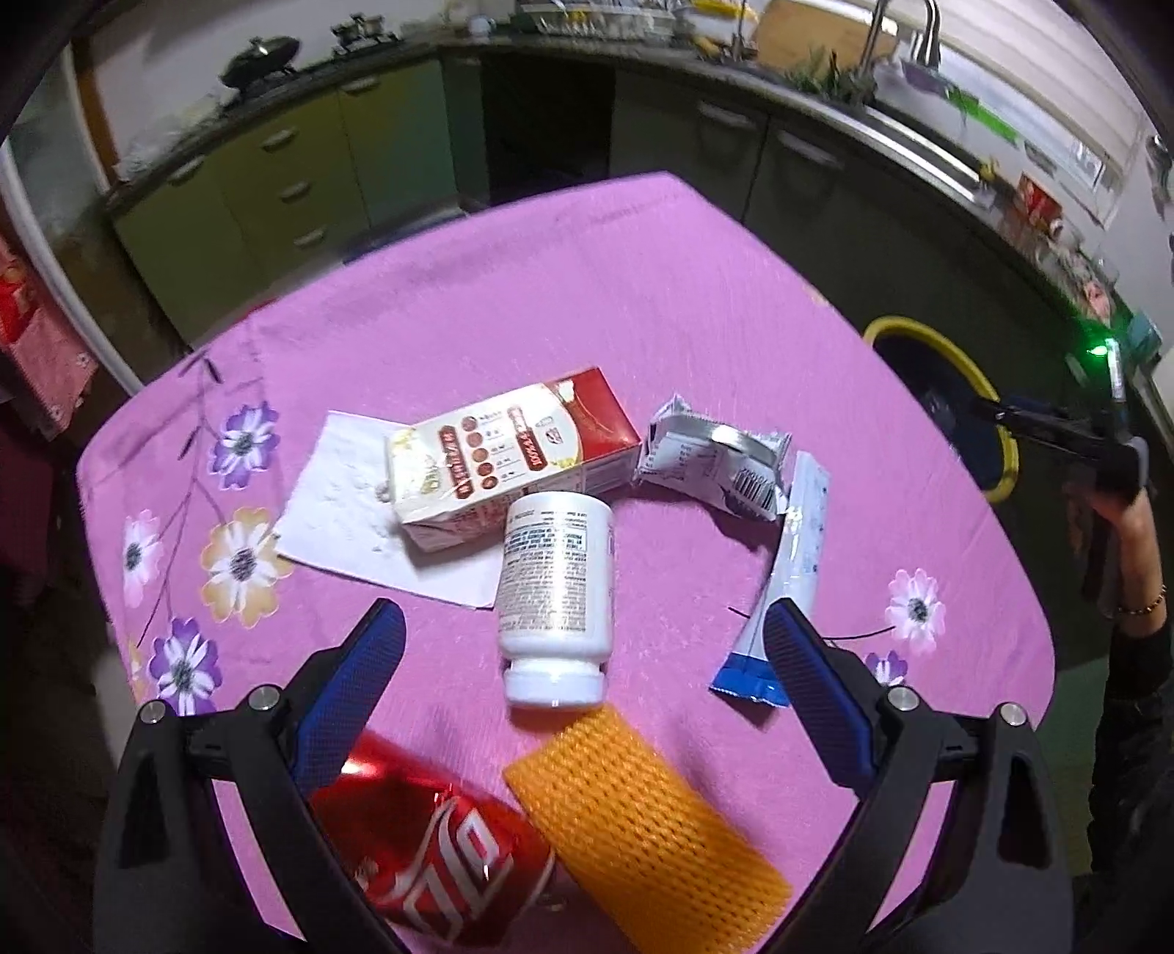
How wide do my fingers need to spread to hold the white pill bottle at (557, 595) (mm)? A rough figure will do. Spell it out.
Forty-six millimetres
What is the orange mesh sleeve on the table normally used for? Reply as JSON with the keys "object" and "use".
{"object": "orange mesh sleeve", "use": "cushioning fruit or other fragile items"}
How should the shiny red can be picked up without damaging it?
Grip it gently around the middle so its thin metal wall doesn't dent.
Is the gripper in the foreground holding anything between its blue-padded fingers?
No, nothing is gripped
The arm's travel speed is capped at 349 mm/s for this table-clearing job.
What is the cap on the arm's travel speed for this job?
The arm's travel speed is capped at 349 mm/s.
